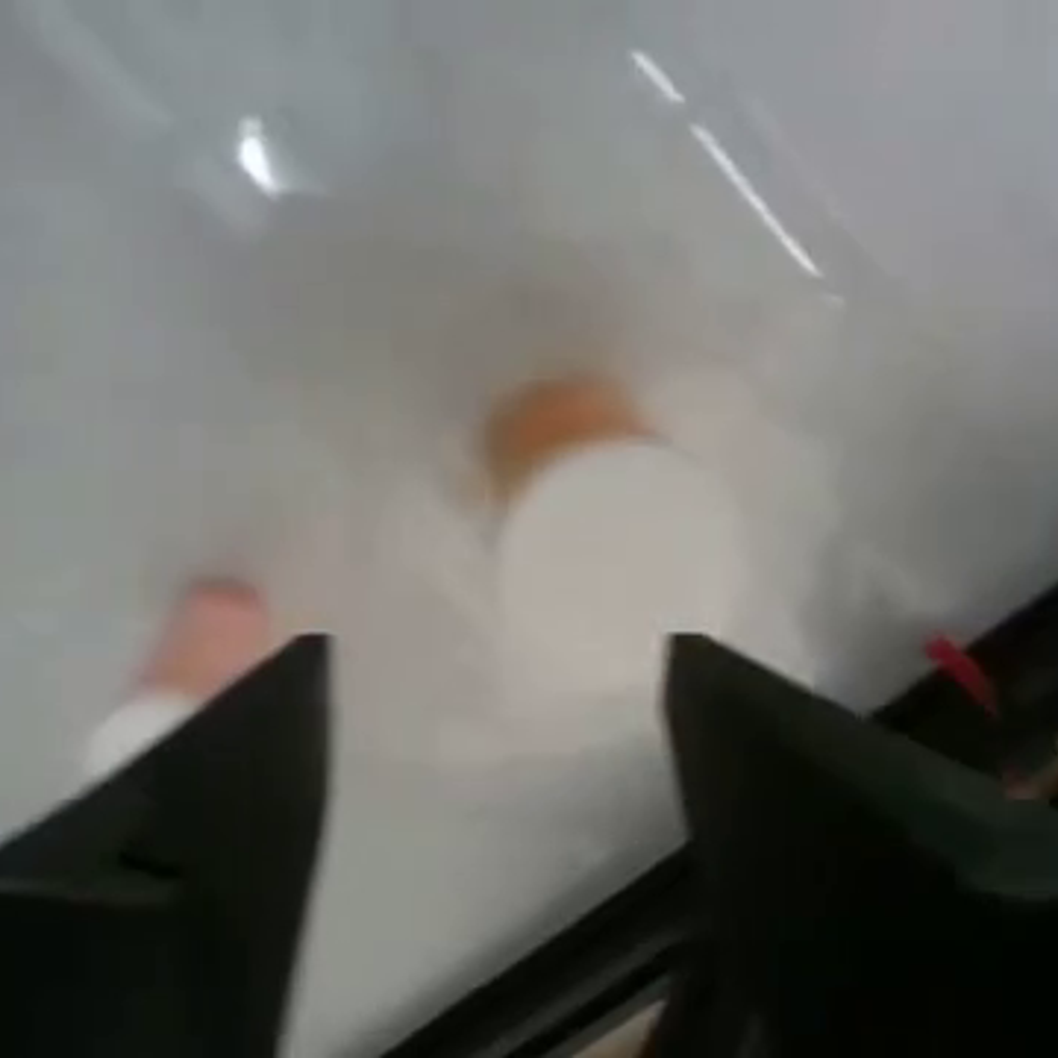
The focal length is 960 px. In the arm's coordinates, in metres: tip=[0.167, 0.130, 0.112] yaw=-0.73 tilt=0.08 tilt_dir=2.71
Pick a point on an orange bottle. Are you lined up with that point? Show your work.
Orange bottle: pixel (601, 545)
Where the gripper would land: (525, 552)
Offset right in the image ≈ 0.011 m
Offset up in the image ≈ 0.000 m
Image right, in the arm's axes = (cos(yaw), sin(yaw)) = (cos(-0.73), sin(-0.73)) = (0.745, -0.667)
Image up, in the arm's axes = (-sin(yaw), cos(yaw)) = (0.667, 0.745)
Move = offset right × image right + offset up × image up = 0.011 × (0.745, -0.667) + 0.000 × (0.667, 0.745) = (0.008, -0.007) m
Goal = tip + move = (0.167, 0.130) + (0.008, -0.007) = (0.175, 0.123) m
Distance to move = √(0.008² + (-0.007)²) = 0.011 m
Lined up (within 0.02 m)? 0.011 < 0.02, so yes
